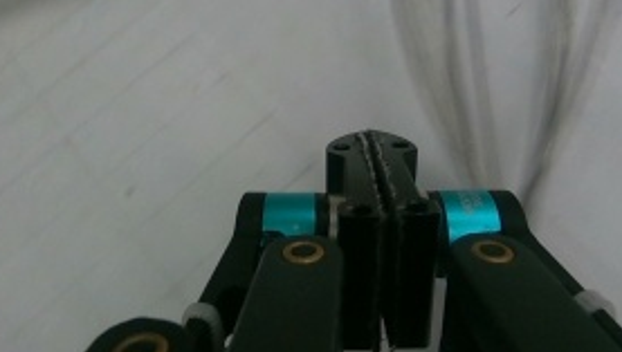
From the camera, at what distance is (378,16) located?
0.143m

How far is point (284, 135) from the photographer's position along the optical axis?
135 millimetres

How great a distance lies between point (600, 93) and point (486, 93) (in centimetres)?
2.9

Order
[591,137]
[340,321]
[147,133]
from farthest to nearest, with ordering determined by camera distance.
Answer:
[147,133], [591,137], [340,321]

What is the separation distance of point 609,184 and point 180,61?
0.403 ft

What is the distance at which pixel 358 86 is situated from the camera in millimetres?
136

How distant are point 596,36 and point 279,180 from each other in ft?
0.311

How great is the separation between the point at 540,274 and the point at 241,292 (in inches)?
1.66

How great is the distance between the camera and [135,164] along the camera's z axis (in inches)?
5.50

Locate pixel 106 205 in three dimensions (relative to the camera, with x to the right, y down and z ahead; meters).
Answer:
(-0.057, 0.008, 0.137)

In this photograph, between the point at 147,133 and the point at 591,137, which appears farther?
the point at 147,133

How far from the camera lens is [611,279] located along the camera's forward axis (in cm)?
11.1

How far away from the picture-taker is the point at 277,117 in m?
0.137

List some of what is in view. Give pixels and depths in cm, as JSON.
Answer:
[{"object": "blurred whisk", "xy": [504, 23], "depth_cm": 13.5}]

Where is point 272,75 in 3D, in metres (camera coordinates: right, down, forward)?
(-0.011, -0.030, 0.142)

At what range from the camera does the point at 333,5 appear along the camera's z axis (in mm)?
146

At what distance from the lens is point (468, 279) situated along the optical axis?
0.066 m

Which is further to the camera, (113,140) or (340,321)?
(113,140)
